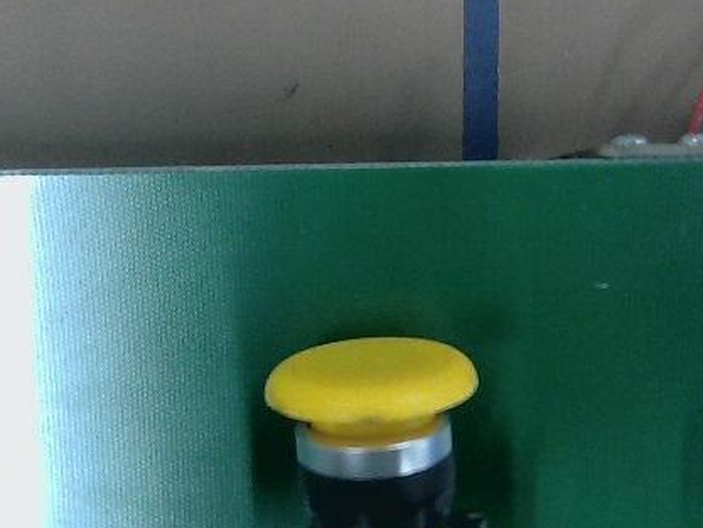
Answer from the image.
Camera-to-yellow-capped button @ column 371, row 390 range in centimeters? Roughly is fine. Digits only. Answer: 14
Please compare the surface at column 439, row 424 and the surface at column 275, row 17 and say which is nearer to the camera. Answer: surface at column 439, row 424
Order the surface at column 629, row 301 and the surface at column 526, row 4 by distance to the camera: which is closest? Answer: surface at column 629, row 301
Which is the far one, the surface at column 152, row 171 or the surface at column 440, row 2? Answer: surface at column 440, row 2
